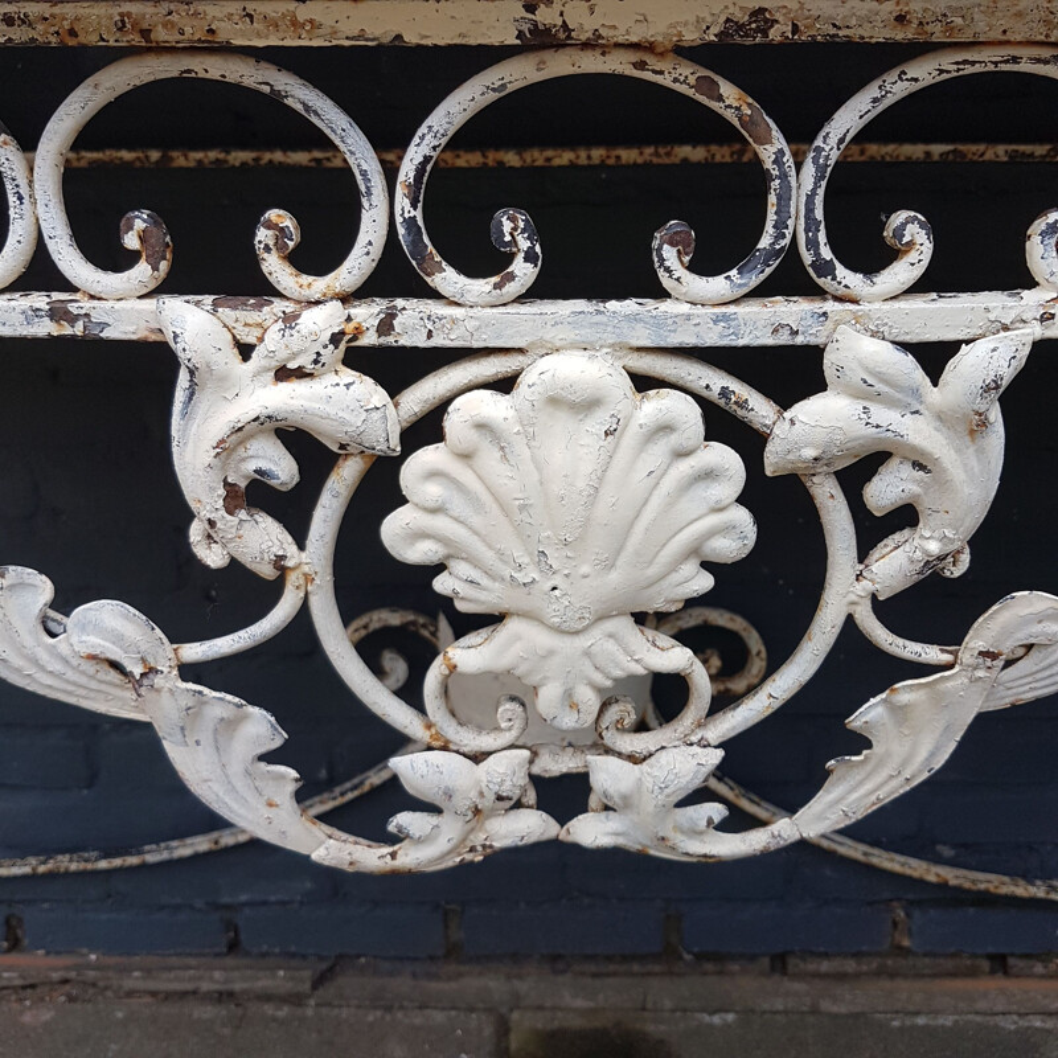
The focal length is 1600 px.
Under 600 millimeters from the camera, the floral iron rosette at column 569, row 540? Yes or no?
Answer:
No
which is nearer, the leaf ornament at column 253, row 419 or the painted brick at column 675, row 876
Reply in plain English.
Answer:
Out of the leaf ornament at column 253, row 419 and the painted brick at column 675, row 876, closest to the camera is the leaf ornament.
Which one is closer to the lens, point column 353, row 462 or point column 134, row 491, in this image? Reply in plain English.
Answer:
Looking at point column 353, row 462 and point column 134, row 491, what sits nearer the lens is point column 353, row 462.
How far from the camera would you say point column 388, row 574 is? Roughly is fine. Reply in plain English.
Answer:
The range from the camera to point column 388, row 574 is 1204 millimeters.
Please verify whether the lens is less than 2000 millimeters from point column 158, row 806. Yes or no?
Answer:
Yes
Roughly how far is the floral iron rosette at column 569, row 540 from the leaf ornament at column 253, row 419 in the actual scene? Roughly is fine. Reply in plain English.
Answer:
The Euclidean distance from the floral iron rosette at column 569, row 540 to the leaf ornament at column 253, row 419 measures 169 millimeters.
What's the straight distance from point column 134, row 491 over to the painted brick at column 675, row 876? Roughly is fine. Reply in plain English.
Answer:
In the real scene, point column 134, row 491 and the painted brick at column 675, row 876 are separated by 529 millimeters, point to point.
